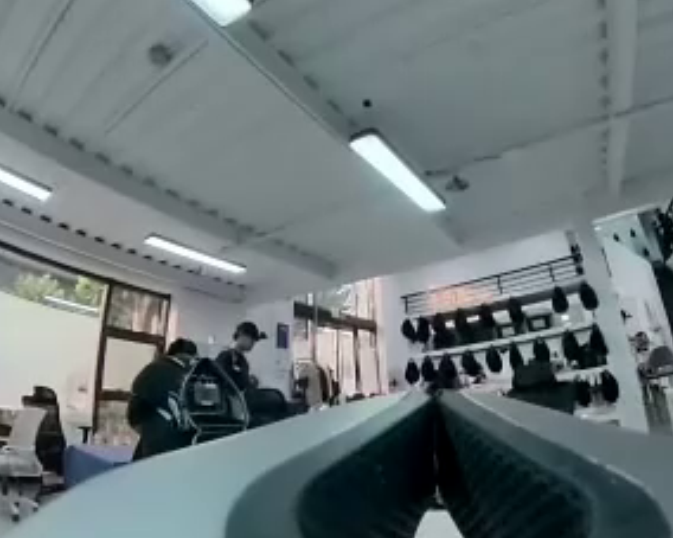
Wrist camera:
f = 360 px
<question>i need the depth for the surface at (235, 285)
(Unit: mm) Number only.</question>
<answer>6596</answer>
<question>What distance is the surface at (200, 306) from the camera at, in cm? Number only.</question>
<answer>625.5</answer>
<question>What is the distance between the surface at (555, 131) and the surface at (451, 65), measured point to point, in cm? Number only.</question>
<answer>133.2</answer>
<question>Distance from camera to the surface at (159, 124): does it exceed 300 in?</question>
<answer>no</answer>
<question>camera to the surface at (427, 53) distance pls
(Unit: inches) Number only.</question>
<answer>79.6</answer>
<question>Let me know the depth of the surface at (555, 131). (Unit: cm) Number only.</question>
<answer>264.2</answer>
